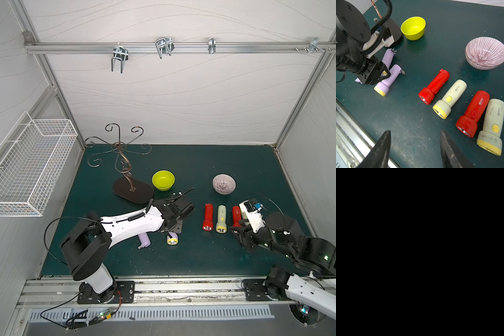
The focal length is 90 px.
Query: Horizontal alignment with the red flashlight at (472,113) requires moving which way, left or right?
Result: right
Query: If the gripper moves 300 mm in the direction it points, is it still short of the red flashlight at (472,113), or not? (yes/no)
Result: no
